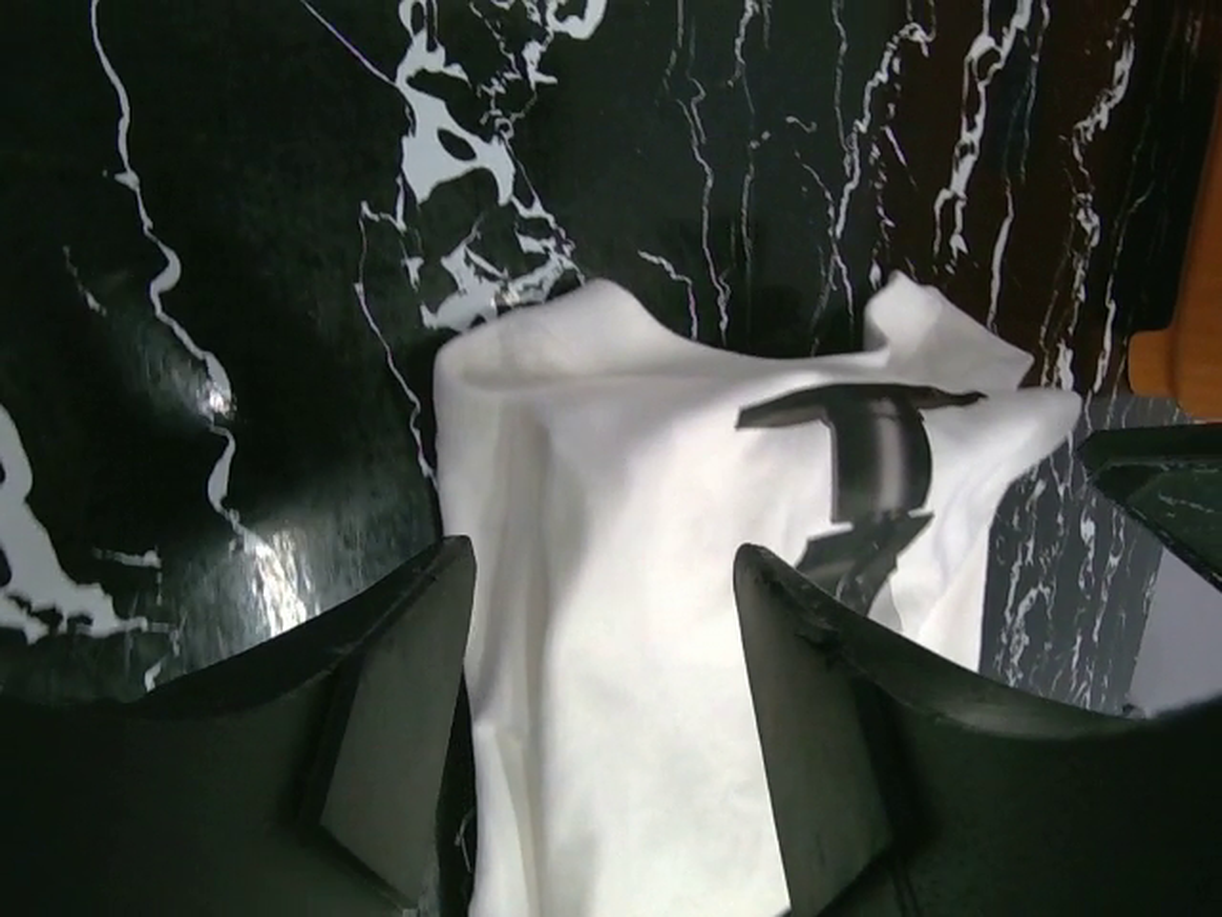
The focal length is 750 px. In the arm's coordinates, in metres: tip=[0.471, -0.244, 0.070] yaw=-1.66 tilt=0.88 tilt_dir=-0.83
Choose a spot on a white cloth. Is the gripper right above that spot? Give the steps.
White cloth: pixel (604, 486)
Spot straight below the gripper: (501, 511)
Error right in the picture ≈ 0.015 m
Error up in the picture ≈ 0.007 m
Picture right, in the arm's axes = (cos(yaw), sin(yaw)) = (cos(-1.66), sin(-1.66)) = (-0.089, -0.996)
Picture up, in the arm's axes = (-sin(yaw), cos(yaw)) = (0.996, -0.089)
Move = error right · picture right + error up · picture up = 0.015 · (-0.089, -0.996) + 0.007 · (0.996, -0.089) = (0.006, -0.016) m
Goal = tip + move = (0.471, -0.244) + (0.006, -0.016) = (0.477, -0.260) m
Length of the move = √(0.006² + (-0.016)²) = 0.017 m
Lined up (within 0.02 m)? 0.017 < 0.02, so yes
